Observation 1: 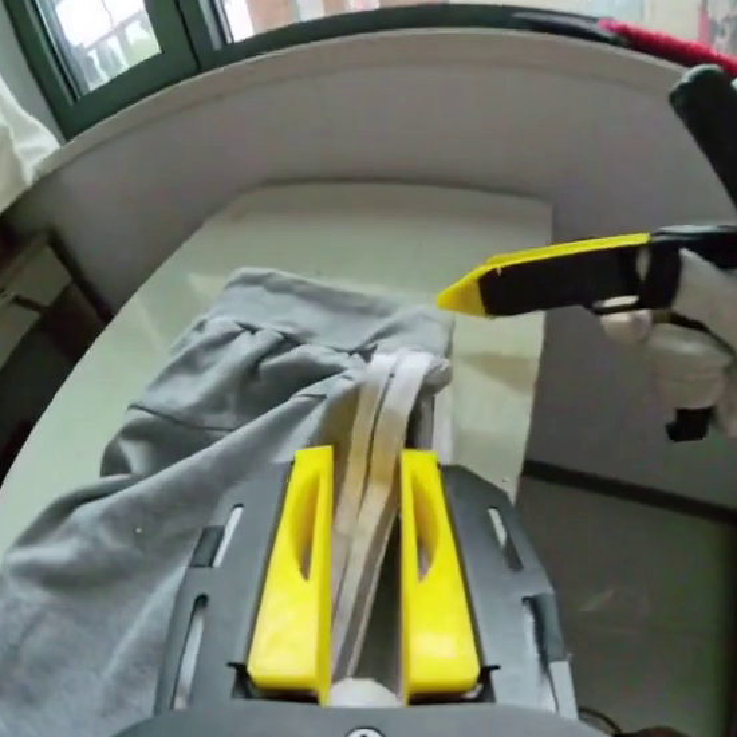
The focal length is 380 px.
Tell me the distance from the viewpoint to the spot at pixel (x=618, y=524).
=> The depth is 92.1cm.
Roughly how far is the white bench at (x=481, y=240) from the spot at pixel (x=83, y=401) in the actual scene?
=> Around 42.3cm, point to point.
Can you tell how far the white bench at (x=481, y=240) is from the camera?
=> I'd say 36.6cm.
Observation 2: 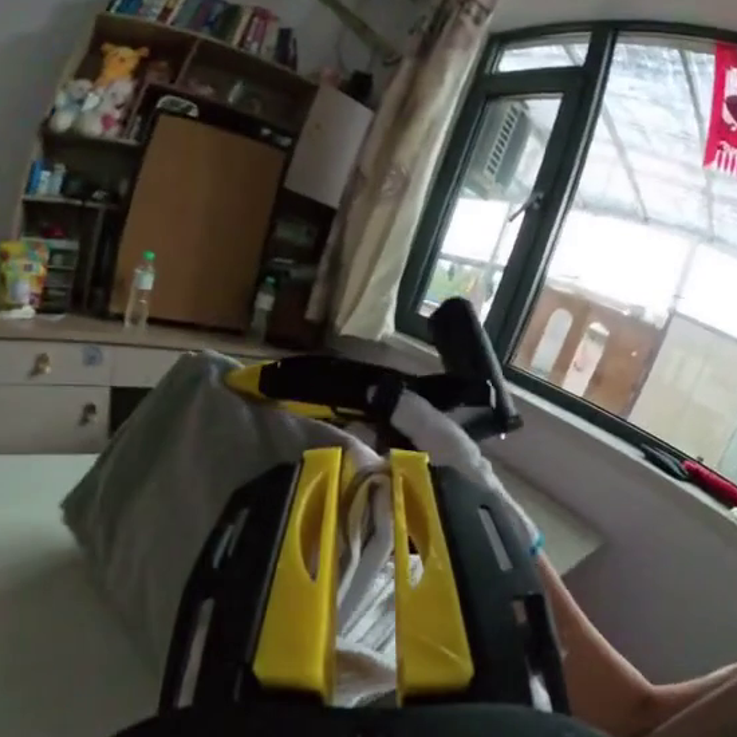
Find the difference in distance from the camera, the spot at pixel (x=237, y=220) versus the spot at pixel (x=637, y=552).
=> 61.2cm behind.
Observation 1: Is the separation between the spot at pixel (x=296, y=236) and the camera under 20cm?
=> no
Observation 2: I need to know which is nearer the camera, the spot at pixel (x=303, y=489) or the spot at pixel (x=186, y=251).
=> That would be the spot at pixel (x=303, y=489).
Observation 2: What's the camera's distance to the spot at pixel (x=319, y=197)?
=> Around 146.0cm.
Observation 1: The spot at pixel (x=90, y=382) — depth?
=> I'd say 32.5cm.
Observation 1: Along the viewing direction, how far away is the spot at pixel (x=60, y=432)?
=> About 28.7cm from the camera.
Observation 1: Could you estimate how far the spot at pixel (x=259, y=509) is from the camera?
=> The camera is 8.7cm from the spot at pixel (x=259, y=509).
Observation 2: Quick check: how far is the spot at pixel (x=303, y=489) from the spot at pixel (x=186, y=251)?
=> The distance is about 135.8cm.
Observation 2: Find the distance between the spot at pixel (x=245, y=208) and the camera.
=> Roughly 131.9cm.
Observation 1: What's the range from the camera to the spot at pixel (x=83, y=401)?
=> 30.9cm from the camera.
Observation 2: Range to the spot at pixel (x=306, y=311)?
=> 150.3cm or so.
